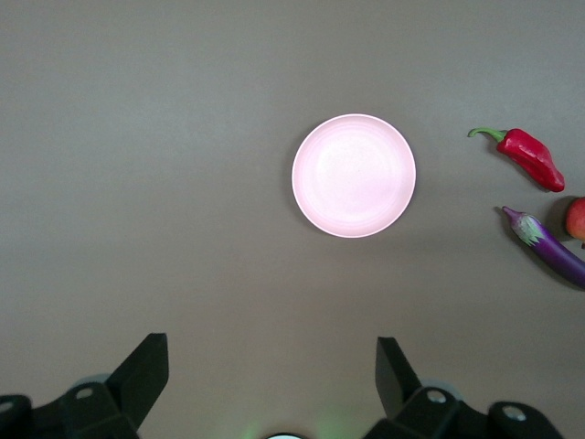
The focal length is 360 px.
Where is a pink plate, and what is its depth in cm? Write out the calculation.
Pixel: (353, 176)
Edge pixels: (292, 176), (415, 176)
Size in pixels = 415 - 292 = 123 px
Actual size ≈ 19.9 cm
Distance = focal length × actual size / size in pixels = 360 × 19.9 / 123 = 58.2 cm
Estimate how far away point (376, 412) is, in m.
0.680
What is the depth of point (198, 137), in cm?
58.8
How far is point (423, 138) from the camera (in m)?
0.579
